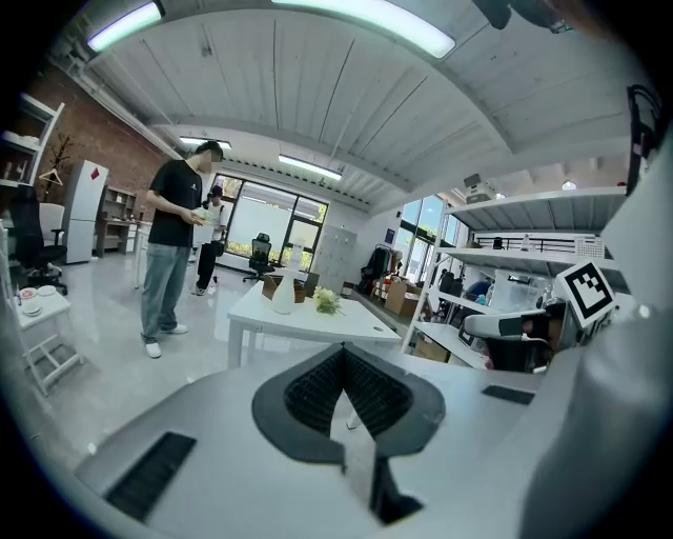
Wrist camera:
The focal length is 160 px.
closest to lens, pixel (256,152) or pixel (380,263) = pixel (256,152)
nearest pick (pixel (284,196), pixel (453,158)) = pixel (453,158)
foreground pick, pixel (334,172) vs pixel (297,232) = pixel (334,172)
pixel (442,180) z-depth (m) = 2.08
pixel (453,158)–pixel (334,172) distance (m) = 1.90
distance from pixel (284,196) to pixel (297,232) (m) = 1.10
